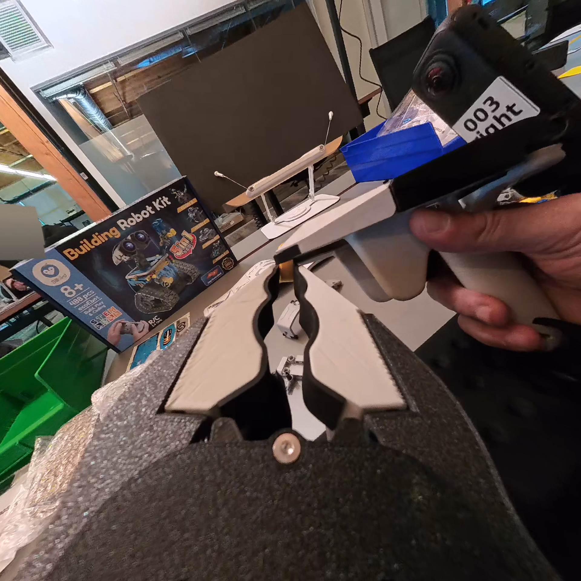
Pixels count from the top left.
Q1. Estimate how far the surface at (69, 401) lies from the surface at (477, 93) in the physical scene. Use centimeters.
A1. About 53 centimeters

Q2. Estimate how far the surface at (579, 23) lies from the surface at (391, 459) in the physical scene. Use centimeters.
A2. About 392 centimeters

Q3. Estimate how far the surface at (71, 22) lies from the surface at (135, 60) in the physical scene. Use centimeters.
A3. About 62 centimeters

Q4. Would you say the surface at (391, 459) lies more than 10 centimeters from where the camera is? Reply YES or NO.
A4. NO

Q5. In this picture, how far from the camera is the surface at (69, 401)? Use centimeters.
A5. About 34 centimeters

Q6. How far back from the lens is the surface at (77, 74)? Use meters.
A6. About 2.79 meters

